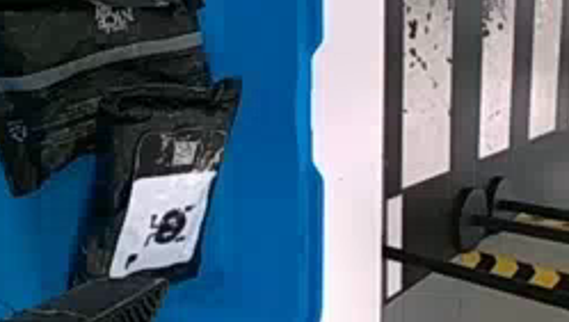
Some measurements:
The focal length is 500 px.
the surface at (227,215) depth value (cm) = 36.4
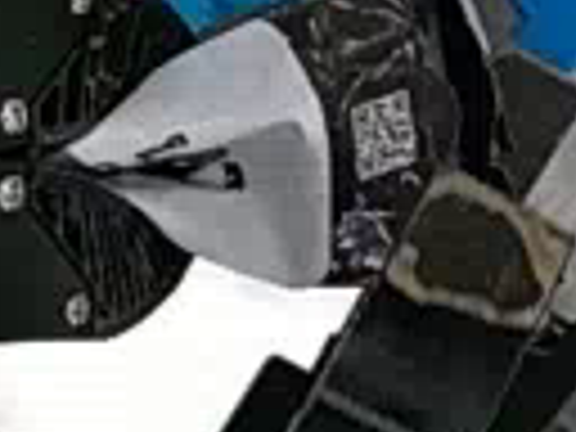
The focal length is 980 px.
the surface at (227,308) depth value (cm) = 53.9
